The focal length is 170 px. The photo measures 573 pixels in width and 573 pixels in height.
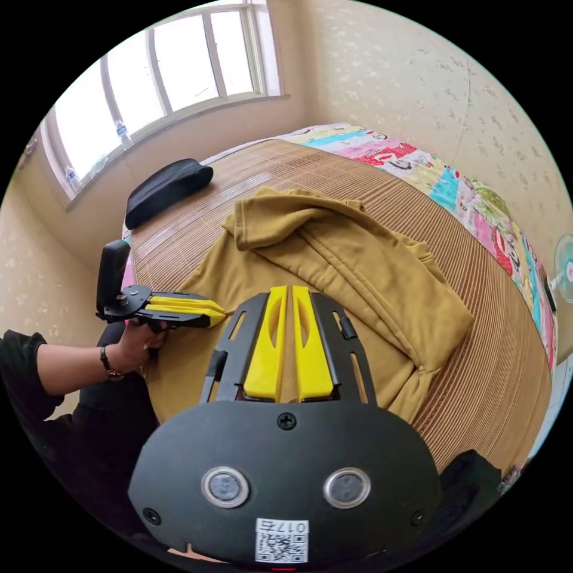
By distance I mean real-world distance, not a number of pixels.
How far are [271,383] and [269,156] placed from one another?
2.720 ft

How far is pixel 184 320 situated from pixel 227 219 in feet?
0.73

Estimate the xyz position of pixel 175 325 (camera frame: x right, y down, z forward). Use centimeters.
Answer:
(-17.1, 5.0, 22.4)

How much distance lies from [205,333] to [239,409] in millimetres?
249

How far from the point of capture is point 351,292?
0.24 meters

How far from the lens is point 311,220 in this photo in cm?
31.9

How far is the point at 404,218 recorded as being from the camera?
34.8 cm

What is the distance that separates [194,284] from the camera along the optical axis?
29.5 centimetres

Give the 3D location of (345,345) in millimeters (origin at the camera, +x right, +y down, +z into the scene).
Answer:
(30, 25, 77)

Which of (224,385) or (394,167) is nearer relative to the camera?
(224,385)

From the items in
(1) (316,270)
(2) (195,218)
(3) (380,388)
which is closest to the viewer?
(3) (380,388)

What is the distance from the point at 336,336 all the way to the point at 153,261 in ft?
1.56

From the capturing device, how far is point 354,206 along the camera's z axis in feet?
1.09

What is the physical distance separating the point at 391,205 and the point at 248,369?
1.693 ft

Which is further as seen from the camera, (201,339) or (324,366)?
(201,339)

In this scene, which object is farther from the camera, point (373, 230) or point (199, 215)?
point (199, 215)

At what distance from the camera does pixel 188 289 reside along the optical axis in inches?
11.53

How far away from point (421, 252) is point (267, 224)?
1.048ft

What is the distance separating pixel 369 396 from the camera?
5.6 centimetres

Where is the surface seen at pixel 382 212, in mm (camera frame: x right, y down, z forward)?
(248, -206, 358)

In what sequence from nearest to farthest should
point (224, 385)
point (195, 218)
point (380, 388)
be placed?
1. point (224, 385)
2. point (380, 388)
3. point (195, 218)

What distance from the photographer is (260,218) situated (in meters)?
0.32

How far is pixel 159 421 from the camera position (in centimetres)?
19.0
